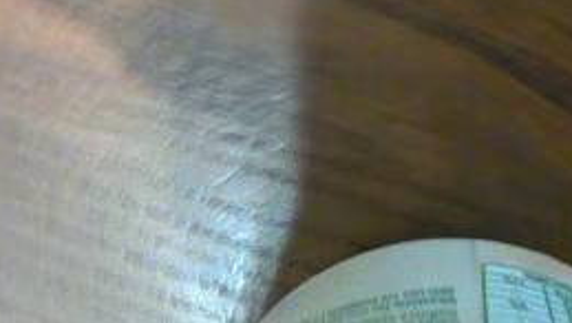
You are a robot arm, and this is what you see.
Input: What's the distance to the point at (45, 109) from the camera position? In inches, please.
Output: 4.3 inches
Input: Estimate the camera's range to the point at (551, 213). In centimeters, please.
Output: 9.1 centimeters
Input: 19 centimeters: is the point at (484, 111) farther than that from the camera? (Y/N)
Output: N
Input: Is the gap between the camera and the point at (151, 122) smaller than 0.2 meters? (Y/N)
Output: Y
